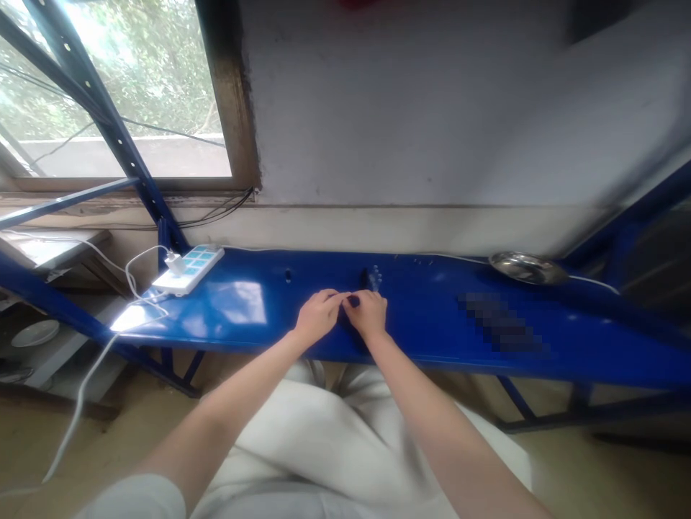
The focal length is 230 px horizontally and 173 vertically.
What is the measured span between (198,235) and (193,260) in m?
0.152

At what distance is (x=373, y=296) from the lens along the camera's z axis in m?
0.470

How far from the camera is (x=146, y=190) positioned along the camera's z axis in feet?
1.582

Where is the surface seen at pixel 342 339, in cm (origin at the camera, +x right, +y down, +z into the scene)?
(-0.9, 20.4, 44.3)

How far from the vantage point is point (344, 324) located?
1.467ft

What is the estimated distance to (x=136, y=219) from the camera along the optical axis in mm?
565

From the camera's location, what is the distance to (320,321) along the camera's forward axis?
1.300 feet

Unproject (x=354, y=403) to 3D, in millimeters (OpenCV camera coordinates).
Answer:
(14, 349, 425)

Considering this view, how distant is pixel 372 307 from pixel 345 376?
267mm

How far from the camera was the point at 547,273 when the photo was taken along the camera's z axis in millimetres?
764

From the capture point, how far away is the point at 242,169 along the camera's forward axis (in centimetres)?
52.5

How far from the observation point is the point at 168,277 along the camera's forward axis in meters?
0.468

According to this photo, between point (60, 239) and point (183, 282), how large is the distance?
49.9 cm

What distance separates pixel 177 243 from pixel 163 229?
8.0cm

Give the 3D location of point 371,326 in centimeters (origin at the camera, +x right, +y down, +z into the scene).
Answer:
(4.2, 15.9, 42.6)

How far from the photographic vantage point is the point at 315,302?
16.41 inches
